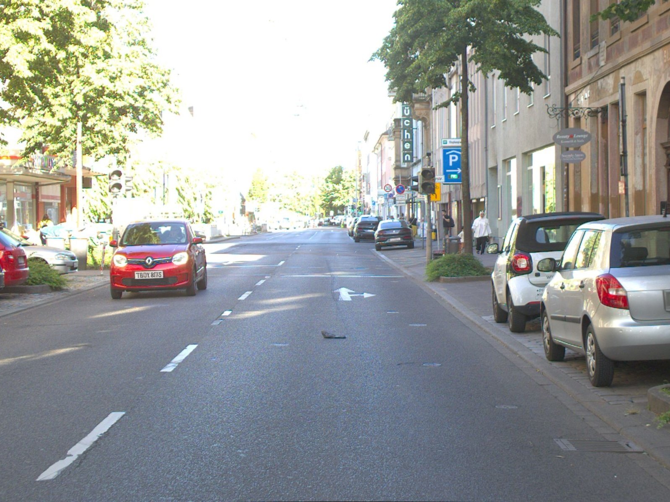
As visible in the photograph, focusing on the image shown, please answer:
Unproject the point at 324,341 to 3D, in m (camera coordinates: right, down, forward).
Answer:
(-0.13, 1.10, 17.61)

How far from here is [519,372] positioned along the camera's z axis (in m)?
14.5

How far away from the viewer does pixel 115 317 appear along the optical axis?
22.1 meters

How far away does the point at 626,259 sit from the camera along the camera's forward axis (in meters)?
12.5

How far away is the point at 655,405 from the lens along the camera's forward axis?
1166 centimetres

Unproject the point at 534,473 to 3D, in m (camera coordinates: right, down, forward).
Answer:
(1.23, 1.36, 8.84)

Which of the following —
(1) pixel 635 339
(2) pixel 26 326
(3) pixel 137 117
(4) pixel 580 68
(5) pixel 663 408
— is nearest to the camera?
(5) pixel 663 408

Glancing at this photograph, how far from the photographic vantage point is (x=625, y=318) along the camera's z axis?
12336 millimetres

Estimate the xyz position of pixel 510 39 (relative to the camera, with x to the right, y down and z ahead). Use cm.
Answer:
(380, -456, 3101)

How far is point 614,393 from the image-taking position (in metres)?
12.4

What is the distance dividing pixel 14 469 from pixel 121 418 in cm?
213

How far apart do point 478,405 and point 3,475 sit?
4656mm

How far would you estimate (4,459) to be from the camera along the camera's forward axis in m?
9.07

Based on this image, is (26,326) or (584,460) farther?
(26,326)

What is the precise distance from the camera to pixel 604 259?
42.8ft

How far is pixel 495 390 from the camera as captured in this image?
13.1m

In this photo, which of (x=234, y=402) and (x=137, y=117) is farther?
(x=137, y=117)

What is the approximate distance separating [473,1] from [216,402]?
20474 millimetres

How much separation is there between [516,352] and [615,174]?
693 inches

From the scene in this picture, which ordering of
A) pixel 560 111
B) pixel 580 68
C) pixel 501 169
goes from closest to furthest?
pixel 580 68 → pixel 560 111 → pixel 501 169

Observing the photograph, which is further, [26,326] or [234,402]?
[26,326]

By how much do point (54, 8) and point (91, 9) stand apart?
1.26m

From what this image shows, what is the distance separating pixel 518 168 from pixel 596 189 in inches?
608
